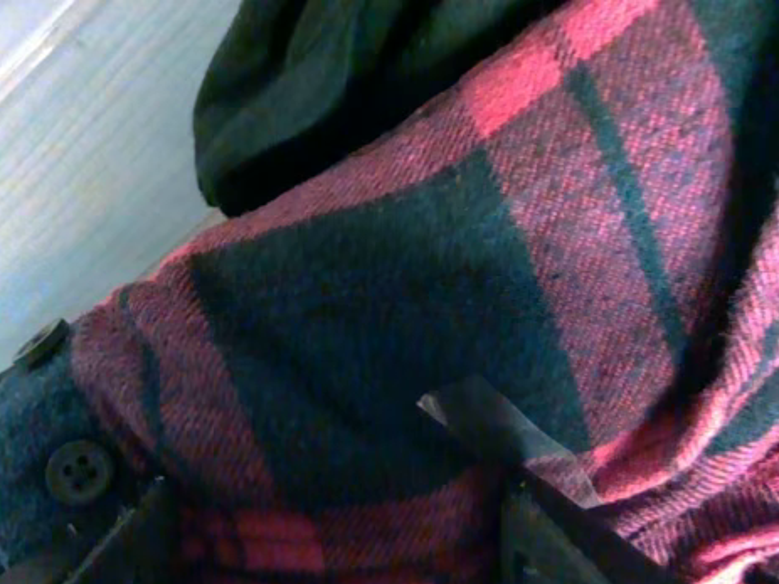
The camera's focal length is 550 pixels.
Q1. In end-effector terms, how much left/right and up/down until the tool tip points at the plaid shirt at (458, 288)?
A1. Go 21 millimetres right and 38 millimetres up.

